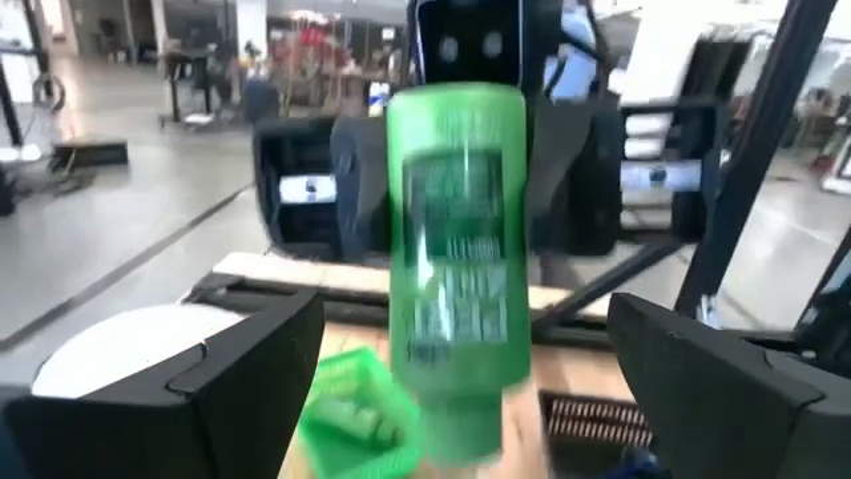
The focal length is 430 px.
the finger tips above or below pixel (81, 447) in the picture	Above.
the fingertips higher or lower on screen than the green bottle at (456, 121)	Lower.
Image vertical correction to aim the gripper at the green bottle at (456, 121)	Up.
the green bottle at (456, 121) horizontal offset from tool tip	Left: 0.3 centimetres.
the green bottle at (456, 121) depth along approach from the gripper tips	1.8 centimetres.
